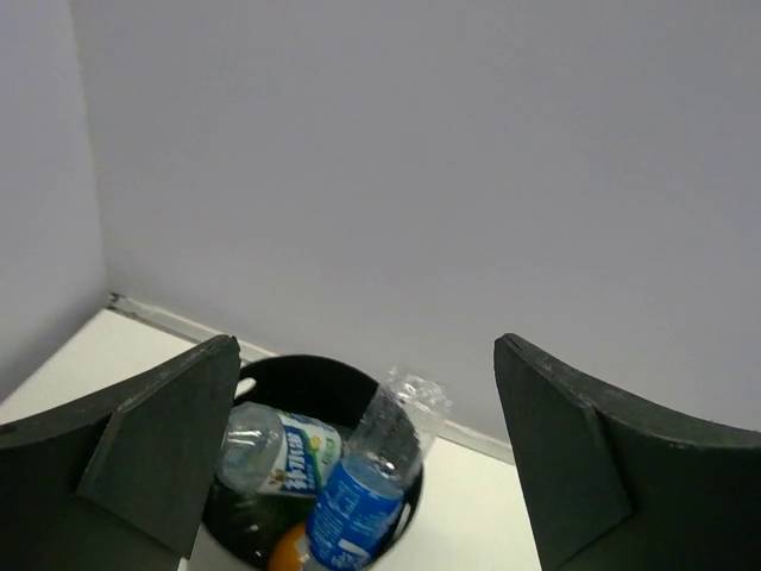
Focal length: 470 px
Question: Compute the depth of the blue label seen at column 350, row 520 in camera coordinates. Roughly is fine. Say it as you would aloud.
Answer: Thirty-six centimetres

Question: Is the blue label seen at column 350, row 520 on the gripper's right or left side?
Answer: Left

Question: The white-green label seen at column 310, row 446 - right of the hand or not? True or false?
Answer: False

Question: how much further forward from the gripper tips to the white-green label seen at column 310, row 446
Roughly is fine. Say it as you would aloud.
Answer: Six centimetres

